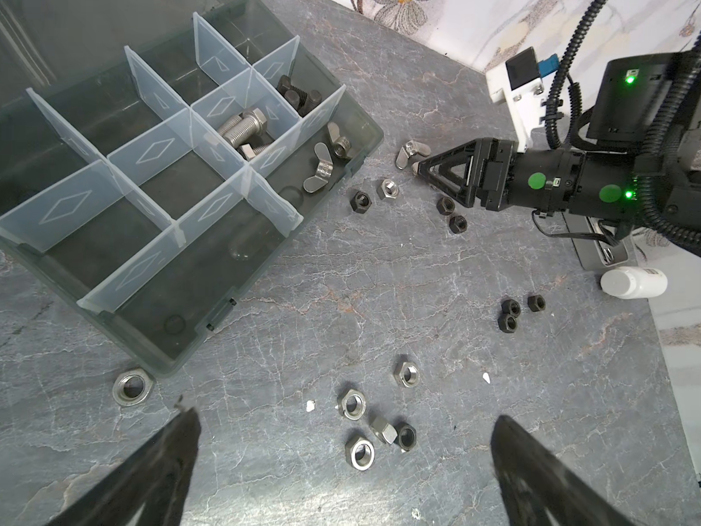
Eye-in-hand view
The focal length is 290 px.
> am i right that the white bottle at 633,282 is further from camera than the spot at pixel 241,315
yes
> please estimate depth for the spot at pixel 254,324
10.5 inches
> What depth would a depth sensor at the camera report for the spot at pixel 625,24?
19.6 inches
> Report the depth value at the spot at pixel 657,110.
8.6 inches
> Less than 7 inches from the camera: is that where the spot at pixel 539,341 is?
no
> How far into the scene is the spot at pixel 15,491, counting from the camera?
7.3 inches
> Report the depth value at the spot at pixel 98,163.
7.8 inches
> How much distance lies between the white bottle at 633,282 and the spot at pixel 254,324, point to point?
22.1 inches
